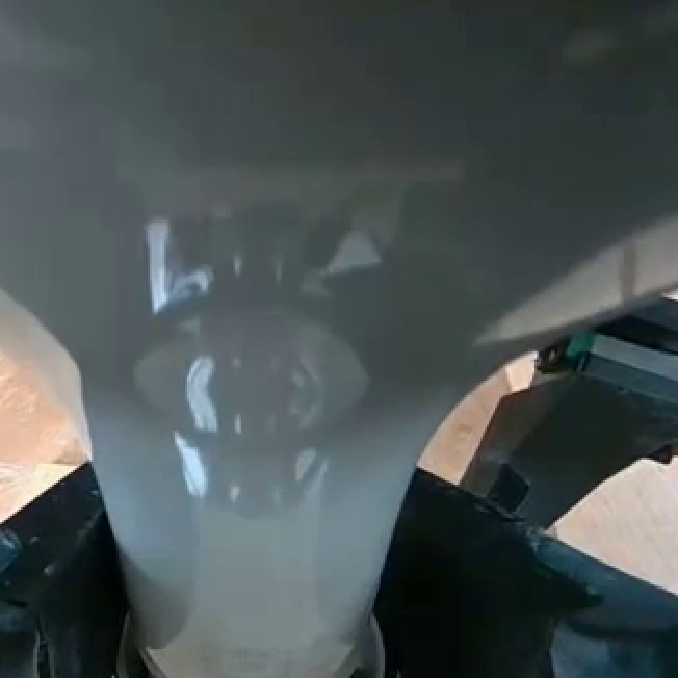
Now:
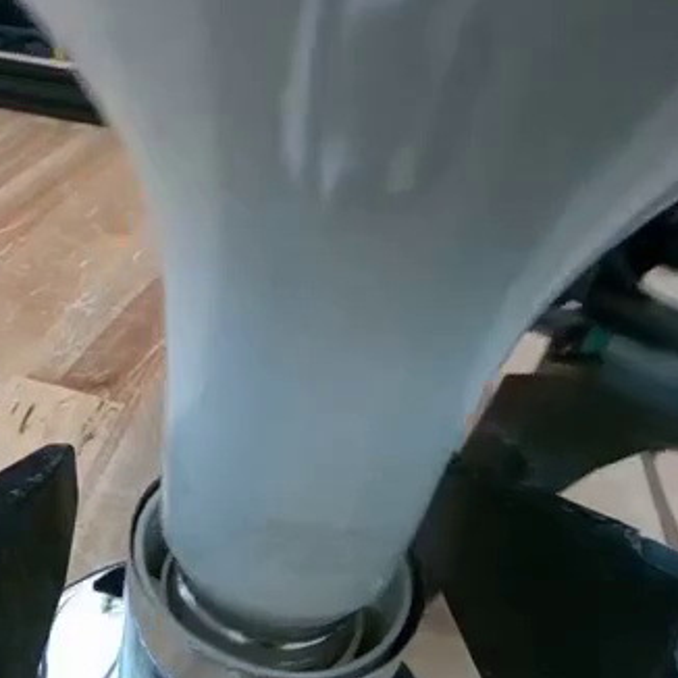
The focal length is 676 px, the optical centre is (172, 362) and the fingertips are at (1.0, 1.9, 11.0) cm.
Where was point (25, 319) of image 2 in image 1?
[45, 405]
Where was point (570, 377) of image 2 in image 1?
[563, 386]
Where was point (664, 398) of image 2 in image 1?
[663, 399]
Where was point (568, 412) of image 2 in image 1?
[564, 423]
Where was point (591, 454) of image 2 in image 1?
[592, 463]
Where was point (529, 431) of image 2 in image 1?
[524, 447]
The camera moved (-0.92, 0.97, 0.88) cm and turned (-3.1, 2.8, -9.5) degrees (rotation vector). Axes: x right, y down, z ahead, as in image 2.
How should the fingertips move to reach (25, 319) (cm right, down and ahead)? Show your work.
In image 1: (45, 405)
Lens distortion: small
With the camera's turn undone = (45, 405) rotated by (3.1, -2.8, 9.5) degrees = (8, 344)
Shift in y = 344 - 319 = 25 px
Pixels from centre = 344 - 362 = -18 px
Depth = (focal length * move down - pixels from centre * move ahead) / shift = (676 * 0.97 - (-18) * 0.88) / 25 = (655.72 - (-15.84)) / 25 = 671.56 / 25 = 26.9 cm
Right of the camera = (x - centre x) * depth / focal length = (25 - 172) * 26.9 / 676 = -5.8 cm
Down from the camera = (y - centre y) * depth / focal length = (319 - 362) * 26.9 / 676 = -1.7 cm
From the fingertips = (right, down, depth) - fingertips = (-5.8, -1.7, 26.9) - (1.0, 1.9, 11.0) = (-6.8, -3.6, 15.9) cm
Would closing now pinch that exact spot? no
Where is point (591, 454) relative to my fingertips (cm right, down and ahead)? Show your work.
In image 1: (592, 463)
Lens distortion: small
With the camera's turn undone = (592, 463) rotated by (3.1, -2.8, 9.5) degrees = (526, 486)
Shift in x = 526 - 591 = -65 px
Pixels from centre = 526 - 172 = 354 px
Depth = (focal length * move right - pixels from centre * move ahead) / shift = (676 * (-0.92) - 354 * 0.88) / (-65) = (-621.92 - 311.52) / (-65) = -933.44 / (-65) = 14.4 cm
Right of the camera = (x - centre x) * depth / focal length = (591 - 172) * 14.4 / 676 = 8.9 cm
Down from the camera = (y - centre y) * depth / focal length = (454 - 362) * 14.4 / 676 = 2.0 cm
From the fingertips = (right, down, depth) - fingertips = (8.9, 2.0, 14.4) - (1.0, 1.9, 11.0) = (7.9, 0.1, 3.4) cm
Would closing now pinch that exact spot? no
